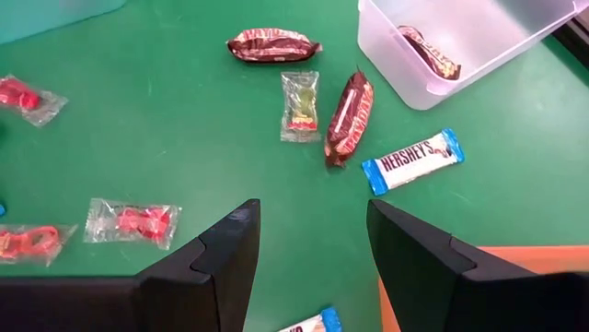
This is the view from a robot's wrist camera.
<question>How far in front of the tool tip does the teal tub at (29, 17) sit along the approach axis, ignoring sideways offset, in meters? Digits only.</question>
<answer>0.24</answer>
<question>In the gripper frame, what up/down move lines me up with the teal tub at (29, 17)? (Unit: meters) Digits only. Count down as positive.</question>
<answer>-0.09</answer>
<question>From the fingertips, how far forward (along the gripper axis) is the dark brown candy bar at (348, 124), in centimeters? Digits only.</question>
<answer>16</answer>
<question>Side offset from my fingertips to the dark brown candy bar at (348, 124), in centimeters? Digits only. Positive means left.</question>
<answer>-4</answer>
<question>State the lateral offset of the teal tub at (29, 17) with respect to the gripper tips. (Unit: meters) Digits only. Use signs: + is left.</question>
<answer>+0.28</answer>
